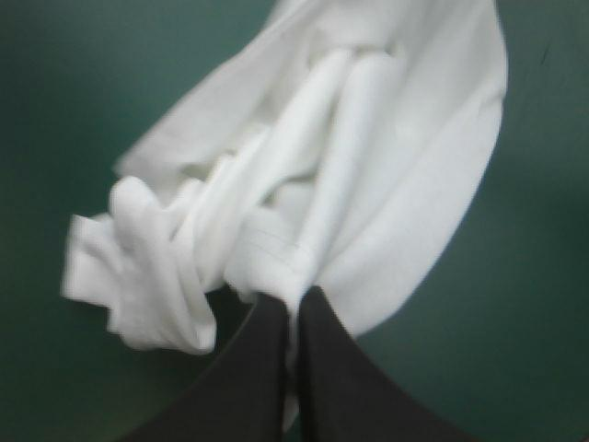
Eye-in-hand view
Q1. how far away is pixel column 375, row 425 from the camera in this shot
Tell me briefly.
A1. Estimated at 0.061 m.

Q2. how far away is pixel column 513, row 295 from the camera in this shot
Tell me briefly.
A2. Estimated at 0.341 m.

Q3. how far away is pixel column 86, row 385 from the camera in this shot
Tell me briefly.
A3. Estimated at 0.330 m.

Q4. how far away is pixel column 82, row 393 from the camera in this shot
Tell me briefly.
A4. Estimated at 0.329 m.

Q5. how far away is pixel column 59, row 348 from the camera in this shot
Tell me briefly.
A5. Estimated at 0.334 m.

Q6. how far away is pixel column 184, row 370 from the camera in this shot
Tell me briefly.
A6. Estimated at 0.331 m.

